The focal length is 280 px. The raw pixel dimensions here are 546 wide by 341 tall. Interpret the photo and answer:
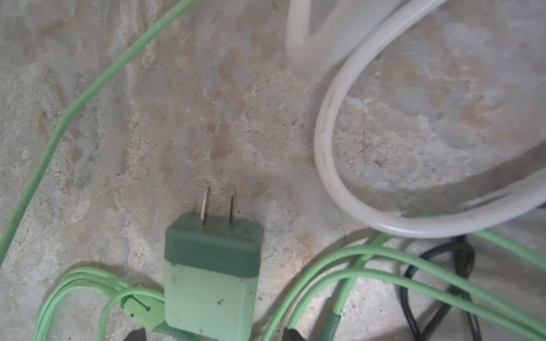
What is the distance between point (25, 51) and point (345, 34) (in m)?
0.155

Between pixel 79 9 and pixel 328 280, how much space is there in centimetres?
16.6

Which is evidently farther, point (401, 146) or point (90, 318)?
point (90, 318)

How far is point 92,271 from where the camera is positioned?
13.6 centimetres

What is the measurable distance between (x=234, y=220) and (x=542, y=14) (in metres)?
0.127

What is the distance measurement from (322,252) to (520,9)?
105mm

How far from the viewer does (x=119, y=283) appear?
5.32 inches

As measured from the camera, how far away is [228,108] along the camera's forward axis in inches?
4.89

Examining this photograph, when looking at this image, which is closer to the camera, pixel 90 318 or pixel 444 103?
pixel 444 103

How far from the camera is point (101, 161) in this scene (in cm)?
13.1

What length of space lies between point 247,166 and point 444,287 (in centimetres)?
9.6

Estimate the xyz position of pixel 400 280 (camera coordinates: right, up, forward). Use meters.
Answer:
(0.051, -0.044, 0.128)

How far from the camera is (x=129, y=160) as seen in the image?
13.0cm

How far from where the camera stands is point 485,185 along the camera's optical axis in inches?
4.93

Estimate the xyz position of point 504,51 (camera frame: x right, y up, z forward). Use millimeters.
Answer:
(77, 38, 118)

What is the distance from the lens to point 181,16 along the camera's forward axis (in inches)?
4.69

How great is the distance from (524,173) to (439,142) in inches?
1.17

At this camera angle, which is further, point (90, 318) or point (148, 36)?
point (90, 318)

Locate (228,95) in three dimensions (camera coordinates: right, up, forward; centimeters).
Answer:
(-2.1, 3.1, 12.3)

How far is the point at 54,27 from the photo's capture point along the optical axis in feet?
0.396

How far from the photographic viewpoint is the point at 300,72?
12.1cm
